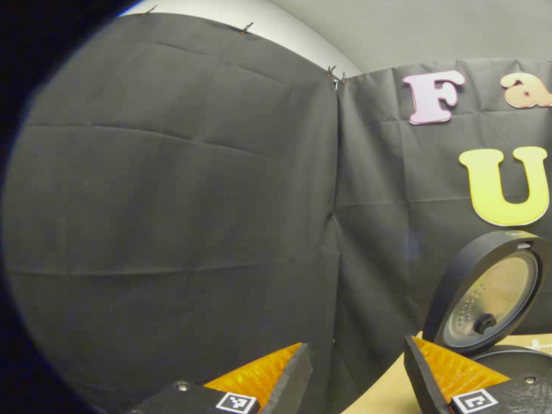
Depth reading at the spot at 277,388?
3.4 in
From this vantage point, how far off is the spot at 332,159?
42.8 in
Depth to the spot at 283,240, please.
33.7 in
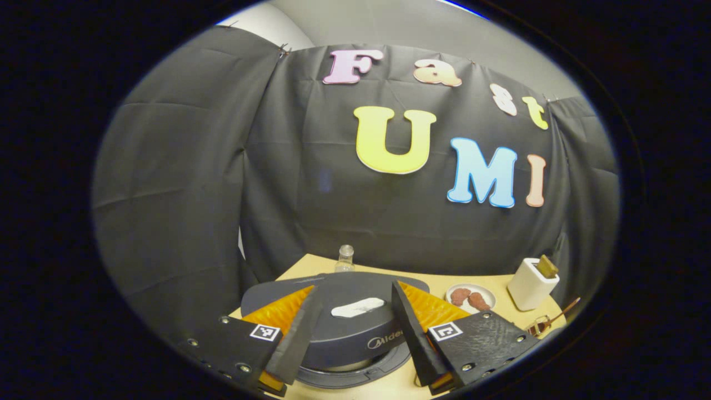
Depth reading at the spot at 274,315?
3.6 in
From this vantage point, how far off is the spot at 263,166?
29.9 in
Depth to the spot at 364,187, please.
28.0 in
